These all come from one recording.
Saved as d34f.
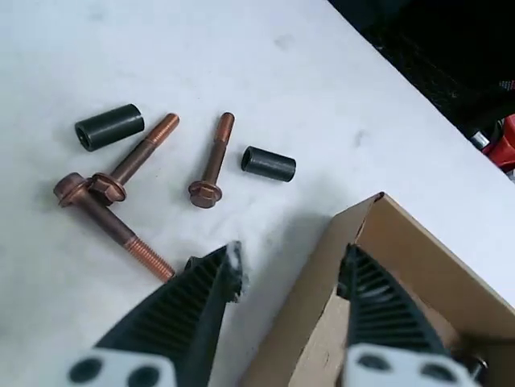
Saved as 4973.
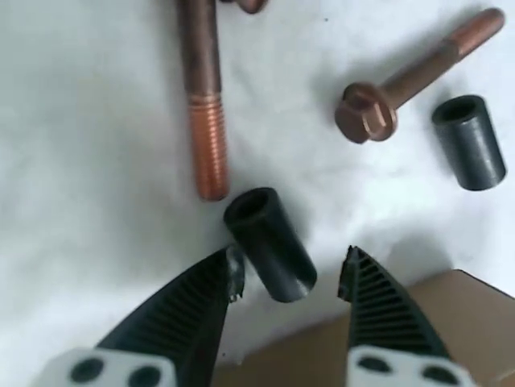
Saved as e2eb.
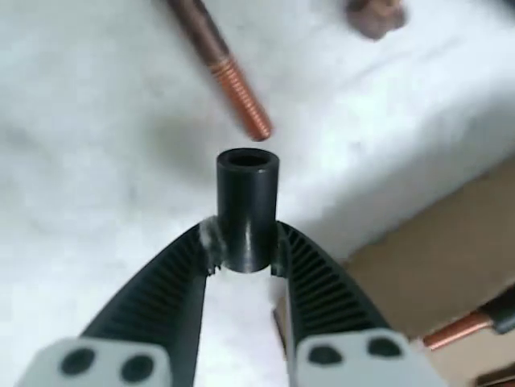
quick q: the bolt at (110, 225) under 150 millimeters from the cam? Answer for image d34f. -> no
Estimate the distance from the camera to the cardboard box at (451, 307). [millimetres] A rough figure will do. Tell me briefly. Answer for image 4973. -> Estimated at 146 millimeters.
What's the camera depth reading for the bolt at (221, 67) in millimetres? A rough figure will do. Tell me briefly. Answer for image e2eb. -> Looks like 119 millimeters.
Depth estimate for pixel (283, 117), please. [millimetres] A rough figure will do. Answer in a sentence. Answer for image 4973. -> It's about 117 millimeters away.
